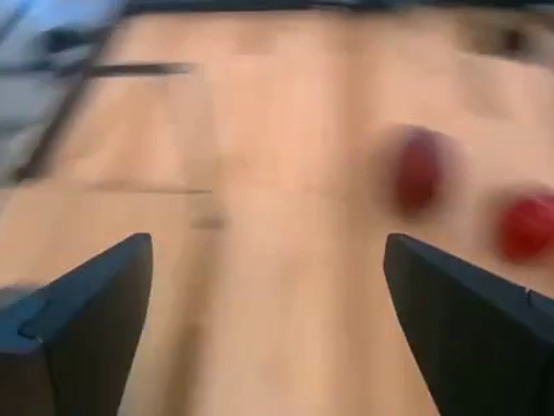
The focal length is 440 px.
Tell me which way, left or right, the TCP should go for the small red pomegranate @ (535, 220).
A: right B: left
A
At what distance from the camera does the small red pomegranate @ (535, 220) appear?
A: 0.11 meters B: 0.33 meters C: 0.19 meters
B
